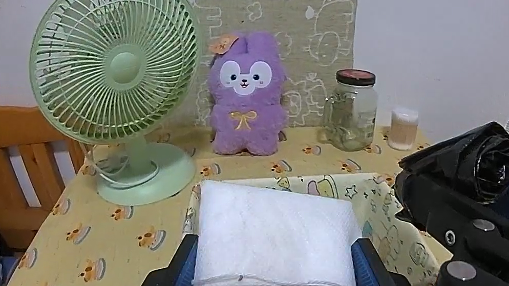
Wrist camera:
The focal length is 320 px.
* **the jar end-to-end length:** 149mm.
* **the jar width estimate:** 92mm.
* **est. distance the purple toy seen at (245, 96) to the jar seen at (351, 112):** 184mm.
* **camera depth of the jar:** 536mm.
